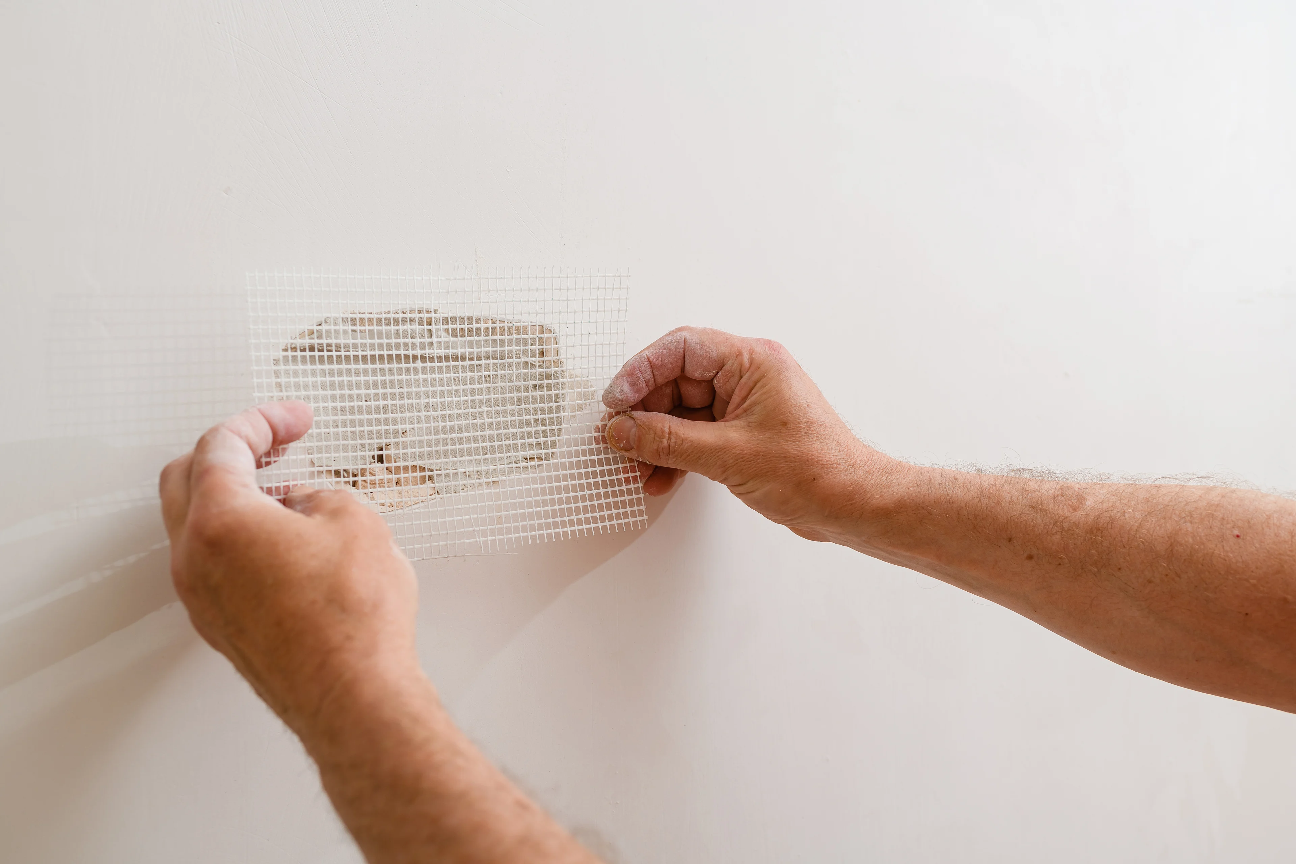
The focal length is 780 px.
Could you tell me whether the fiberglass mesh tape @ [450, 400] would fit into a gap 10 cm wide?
No
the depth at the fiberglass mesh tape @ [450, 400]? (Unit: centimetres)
35.4 cm
